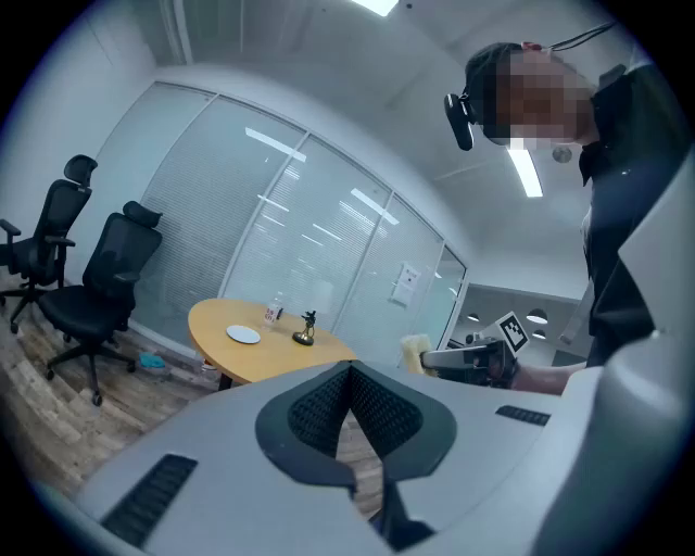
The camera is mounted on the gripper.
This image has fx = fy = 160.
In the depth comparison of the spot at (281, 342) and the plate @ (244, 336), the closer one is the plate @ (244, 336).
Going straight from the spot at (298, 288) to the plate @ (244, 336) covers 0.79 meters.
Of the spot at (453, 155) and the spot at (248, 215), the more remote from the camera is the spot at (453, 155).
